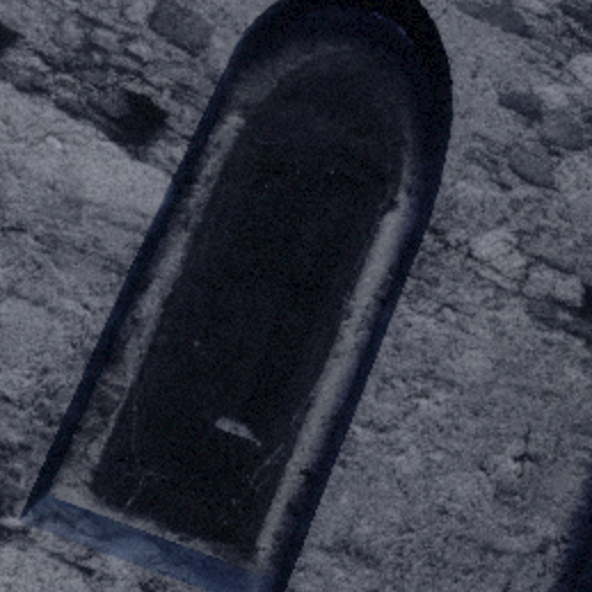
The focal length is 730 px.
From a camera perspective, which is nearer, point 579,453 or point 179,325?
point 579,453

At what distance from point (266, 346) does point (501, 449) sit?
3.85 feet

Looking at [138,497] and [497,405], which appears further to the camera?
[138,497]

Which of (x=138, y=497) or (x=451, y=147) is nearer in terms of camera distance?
(x=451, y=147)

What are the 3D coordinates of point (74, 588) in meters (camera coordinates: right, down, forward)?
(-0.83, 1.12, 3.10)

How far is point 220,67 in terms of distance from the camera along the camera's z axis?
123 inches

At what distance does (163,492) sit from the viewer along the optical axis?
350 centimetres

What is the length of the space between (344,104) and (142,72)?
3.14 ft

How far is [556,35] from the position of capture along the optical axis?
319cm

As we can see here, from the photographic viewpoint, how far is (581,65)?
126 inches

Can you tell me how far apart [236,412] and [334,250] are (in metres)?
0.88

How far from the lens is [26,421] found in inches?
122

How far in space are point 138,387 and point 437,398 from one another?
4.46ft

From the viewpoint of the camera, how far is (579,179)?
3.18 meters

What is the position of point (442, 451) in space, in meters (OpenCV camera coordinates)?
(0.65, 0.66, 3.15)

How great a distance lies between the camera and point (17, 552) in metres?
3.09

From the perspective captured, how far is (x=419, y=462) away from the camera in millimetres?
3148

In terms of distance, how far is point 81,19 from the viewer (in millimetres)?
3112

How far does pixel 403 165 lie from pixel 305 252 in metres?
0.65

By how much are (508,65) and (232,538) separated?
8.23ft

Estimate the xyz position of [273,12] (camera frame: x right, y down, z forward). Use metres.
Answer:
(-0.09, -1.28, 3.24)
